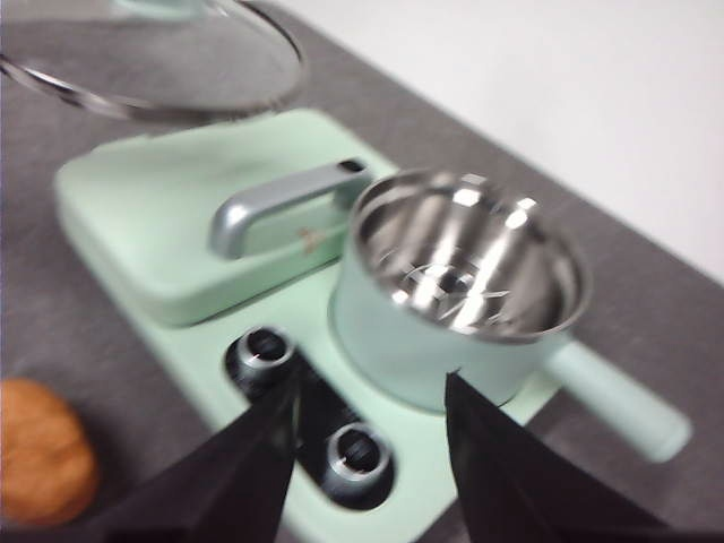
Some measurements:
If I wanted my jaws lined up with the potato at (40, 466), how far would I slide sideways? left by 176 millimetres
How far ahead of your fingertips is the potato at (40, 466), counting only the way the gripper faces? 110 millimetres
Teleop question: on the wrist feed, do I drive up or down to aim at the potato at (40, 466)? down
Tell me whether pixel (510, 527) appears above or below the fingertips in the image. below
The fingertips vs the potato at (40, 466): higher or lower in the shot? higher
